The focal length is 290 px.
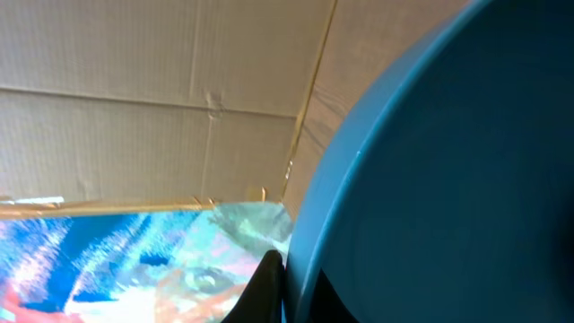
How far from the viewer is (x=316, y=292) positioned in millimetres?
65

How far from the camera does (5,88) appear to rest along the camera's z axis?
0.39 meters

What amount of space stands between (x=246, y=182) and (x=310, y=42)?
12.09 inches

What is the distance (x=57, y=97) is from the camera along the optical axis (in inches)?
16.42

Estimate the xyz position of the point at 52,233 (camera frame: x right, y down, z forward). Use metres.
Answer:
(-0.436, 0.132, 0.530)

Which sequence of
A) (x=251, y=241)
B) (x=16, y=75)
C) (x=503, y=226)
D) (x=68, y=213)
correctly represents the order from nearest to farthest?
(x=503, y=226) → (x=16, y=75) → (x=68, y=213) → (x=251, y=241)

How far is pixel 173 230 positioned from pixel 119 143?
9.06 inches

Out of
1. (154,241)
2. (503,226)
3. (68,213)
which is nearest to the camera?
(503,226)

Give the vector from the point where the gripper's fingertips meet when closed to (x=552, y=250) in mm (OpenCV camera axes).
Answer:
(132, 11, 49)

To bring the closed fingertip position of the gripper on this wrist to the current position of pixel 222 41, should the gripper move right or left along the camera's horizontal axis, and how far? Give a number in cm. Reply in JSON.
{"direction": "left", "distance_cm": 10.5}

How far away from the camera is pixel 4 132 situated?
41.4 centimetres

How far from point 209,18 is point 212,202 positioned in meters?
0.36

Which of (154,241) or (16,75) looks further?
(154,241)

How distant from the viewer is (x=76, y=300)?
628 mm

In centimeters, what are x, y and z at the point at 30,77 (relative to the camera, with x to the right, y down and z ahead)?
(-35.3, -11.5, 39.2)

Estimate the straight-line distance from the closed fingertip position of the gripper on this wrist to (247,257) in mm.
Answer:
704

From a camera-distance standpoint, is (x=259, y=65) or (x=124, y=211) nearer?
(x=259, y=65)

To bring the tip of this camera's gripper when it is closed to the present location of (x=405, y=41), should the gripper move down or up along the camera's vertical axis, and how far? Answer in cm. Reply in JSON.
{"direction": "up", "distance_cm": 18.1}

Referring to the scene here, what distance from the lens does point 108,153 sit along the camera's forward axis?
1.600 feet

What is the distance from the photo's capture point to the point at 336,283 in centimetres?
10.6

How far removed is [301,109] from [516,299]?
47.7 cm

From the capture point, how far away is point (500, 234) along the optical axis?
0.445ft

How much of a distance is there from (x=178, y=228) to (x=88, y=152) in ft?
0.78

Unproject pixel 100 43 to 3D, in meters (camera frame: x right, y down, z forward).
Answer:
(-0.263, -0.166, 0.403)

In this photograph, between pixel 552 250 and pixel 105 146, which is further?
pixel 105 146

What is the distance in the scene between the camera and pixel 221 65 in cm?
48.2

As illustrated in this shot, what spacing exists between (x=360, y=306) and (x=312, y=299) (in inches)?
2.42
